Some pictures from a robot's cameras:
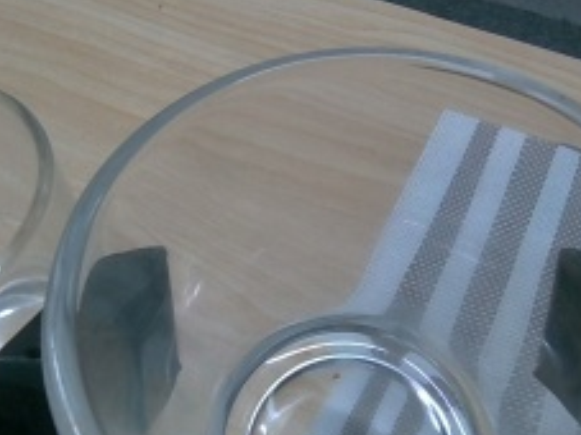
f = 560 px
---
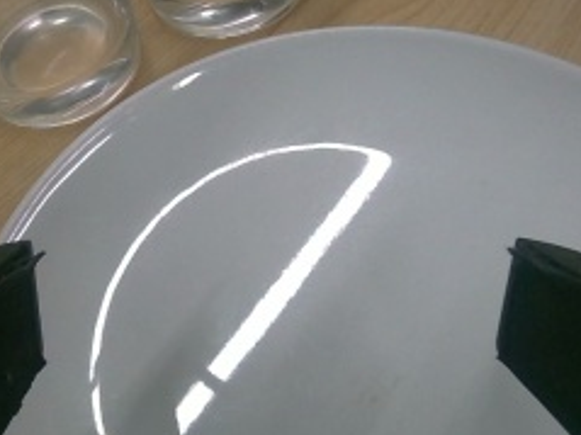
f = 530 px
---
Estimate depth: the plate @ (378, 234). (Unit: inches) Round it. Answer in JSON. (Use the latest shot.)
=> {"result_in": 6}
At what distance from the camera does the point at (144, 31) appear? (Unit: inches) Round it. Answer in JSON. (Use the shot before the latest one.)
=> {"result_in": 11}
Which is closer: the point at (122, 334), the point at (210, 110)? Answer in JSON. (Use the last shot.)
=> {"result": "point at (122, 334)"}
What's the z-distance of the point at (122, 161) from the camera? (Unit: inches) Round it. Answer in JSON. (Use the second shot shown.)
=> {"result_in": 6}
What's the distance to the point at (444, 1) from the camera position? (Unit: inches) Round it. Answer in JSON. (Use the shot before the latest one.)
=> {"result_in": 50}
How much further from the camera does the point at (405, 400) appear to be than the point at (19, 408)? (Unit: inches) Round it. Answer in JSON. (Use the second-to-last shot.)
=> {"result_in": 4}
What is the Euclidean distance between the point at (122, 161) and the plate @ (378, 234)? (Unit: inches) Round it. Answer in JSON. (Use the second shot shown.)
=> {"result_in": 3}
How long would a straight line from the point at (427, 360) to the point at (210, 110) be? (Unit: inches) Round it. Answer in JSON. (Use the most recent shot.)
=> {"result_in": 4}
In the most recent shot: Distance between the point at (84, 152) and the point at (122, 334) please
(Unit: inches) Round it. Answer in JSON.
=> {"result_in": 2}
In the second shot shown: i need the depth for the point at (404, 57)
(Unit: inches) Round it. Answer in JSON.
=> {"result_in": 6}
